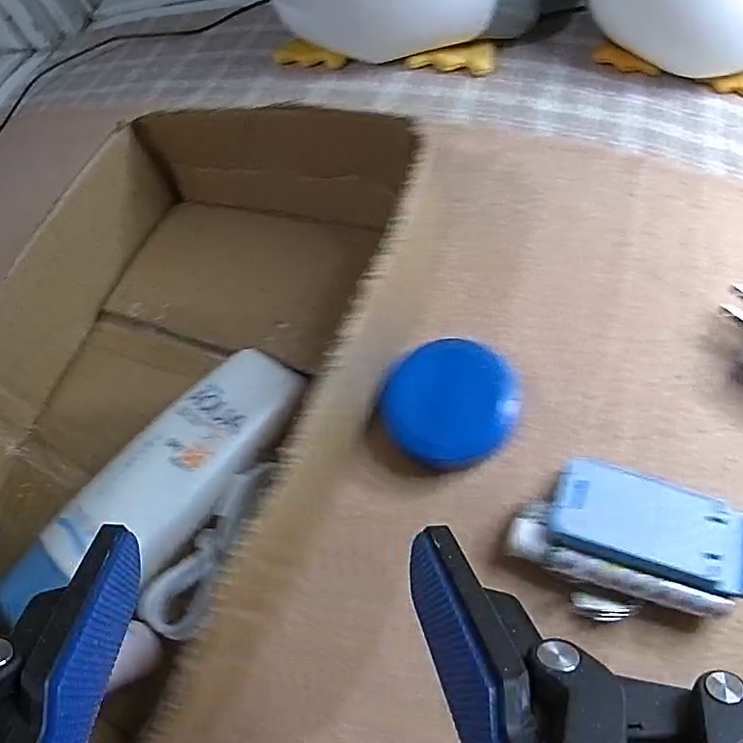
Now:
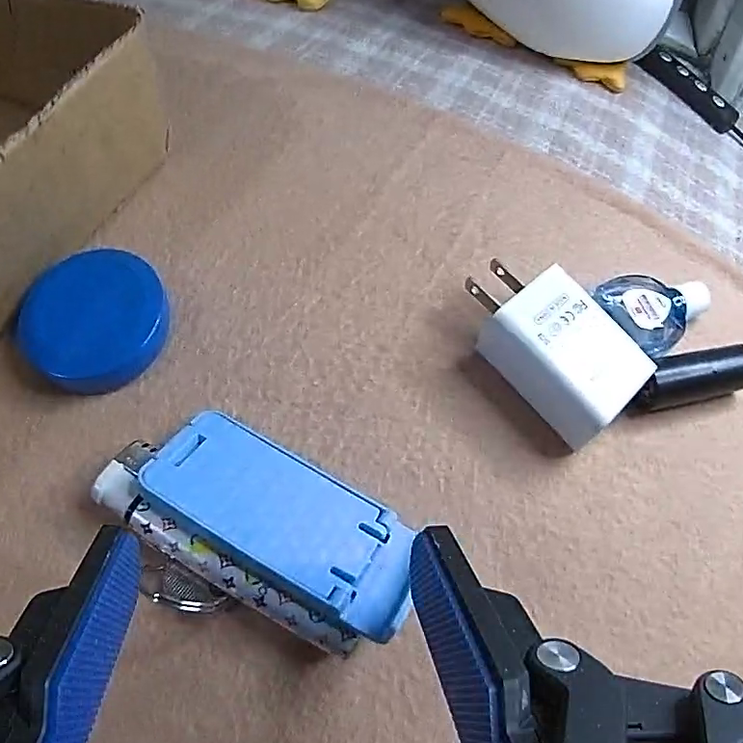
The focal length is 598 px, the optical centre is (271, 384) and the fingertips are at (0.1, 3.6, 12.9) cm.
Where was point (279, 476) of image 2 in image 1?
[649, 496]
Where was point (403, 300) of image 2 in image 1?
[678, 333]
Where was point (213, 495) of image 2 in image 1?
[612, 524]
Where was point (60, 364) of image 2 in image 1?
[443, 450]
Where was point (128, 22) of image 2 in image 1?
[405, 130]
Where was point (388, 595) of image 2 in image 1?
[742, 561]
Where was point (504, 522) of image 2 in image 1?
out of view
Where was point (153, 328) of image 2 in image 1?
[513, 401]
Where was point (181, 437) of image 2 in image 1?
[567, 485]
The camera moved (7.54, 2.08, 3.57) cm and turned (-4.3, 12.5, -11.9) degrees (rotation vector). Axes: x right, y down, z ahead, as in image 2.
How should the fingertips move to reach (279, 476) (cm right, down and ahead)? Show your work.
Match in image 1: (649, 496)
Lens distortion: too large to triangulate
Estimated depth ≈ 15.9 cm
Right of the camera = (x − centre x) × depth ÷ focal length = (279 − 271) × 15.9 ÷ 598 = 0.2 cm
Down from the camera = (y − centre y) × depth ÷ focal length = (476 − 384) × 15.9 ÷ 598 = 2.4 cm
Offset = (right, down, depth) − fingertips = (0.2, 2.4, 15.9) − (0.1, 3.6, 12.9) = (0.1, -1.2, 3.0) cm
Between the fingers? no
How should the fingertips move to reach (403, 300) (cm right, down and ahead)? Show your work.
Match in image 1: (678, 333)
Lens distortion: too large to triangulate
Estimated depth ≈ 19.3 cm
Right of the camera ≈ 4.4 cm
Down from the camera ≈ -2.8 cm
Offset = (right, down, depth) − fingertips = (4.4, -2.8, 19.3) − (0.1, 3.6, 12.9) = (4.3, -6.4, 6.4) cm
Between the fingers? no
